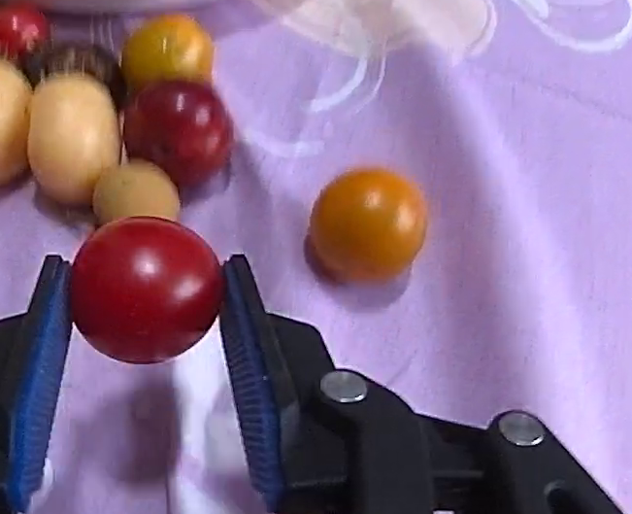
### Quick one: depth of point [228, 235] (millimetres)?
Estimated at 211 mm.

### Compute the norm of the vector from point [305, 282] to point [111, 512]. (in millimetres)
Just about 97 mm.

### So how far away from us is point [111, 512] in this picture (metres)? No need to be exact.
Roughly 0.15 m from the viewpoint.

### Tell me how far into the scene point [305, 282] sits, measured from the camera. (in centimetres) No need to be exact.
Its depth is about 20 cm.

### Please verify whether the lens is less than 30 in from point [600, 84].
yes

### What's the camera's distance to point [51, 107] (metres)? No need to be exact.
0.19 m, roughly.

